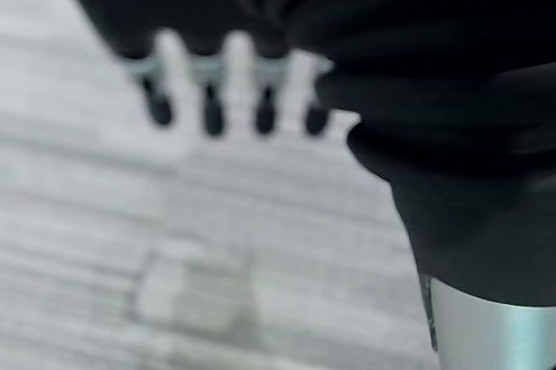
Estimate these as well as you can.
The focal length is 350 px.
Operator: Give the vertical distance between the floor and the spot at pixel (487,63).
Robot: 37.2 centimetres.
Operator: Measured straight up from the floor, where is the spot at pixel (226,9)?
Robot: 34.7 centimetres.
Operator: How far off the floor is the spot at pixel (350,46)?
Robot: 36.6 centimetres.
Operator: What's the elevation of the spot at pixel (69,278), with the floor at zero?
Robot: 0.0 centimetres.
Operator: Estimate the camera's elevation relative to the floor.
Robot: 41.9 centimetres.
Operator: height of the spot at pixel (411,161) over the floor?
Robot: 35.1 centimetres.
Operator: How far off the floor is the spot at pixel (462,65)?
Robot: 37.1 centimetres.
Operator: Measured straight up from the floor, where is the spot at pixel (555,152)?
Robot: 36.0 centimetres.
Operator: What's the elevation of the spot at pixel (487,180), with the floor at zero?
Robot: 35.6 centimetres.
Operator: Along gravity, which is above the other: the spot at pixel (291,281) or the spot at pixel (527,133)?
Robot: The spot at pixel (527,133).
